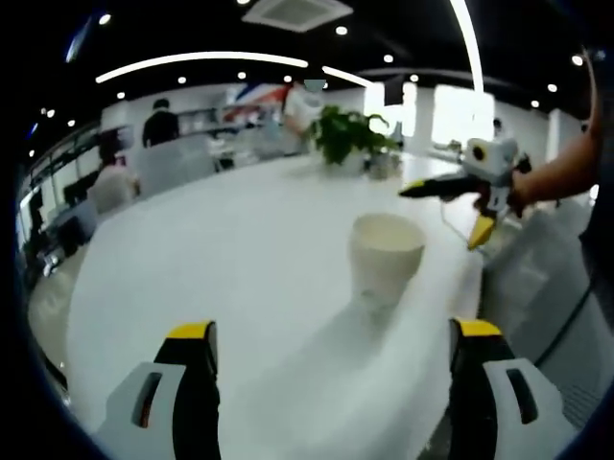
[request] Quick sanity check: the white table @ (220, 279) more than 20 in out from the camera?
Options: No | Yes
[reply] No
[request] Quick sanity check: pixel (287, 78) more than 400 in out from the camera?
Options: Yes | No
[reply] No
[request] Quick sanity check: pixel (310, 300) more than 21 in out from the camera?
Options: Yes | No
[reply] No
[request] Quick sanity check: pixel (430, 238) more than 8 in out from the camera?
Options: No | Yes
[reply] Yes
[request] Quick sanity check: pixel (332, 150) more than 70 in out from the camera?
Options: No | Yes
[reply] No
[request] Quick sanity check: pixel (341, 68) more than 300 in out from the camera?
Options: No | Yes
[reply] No
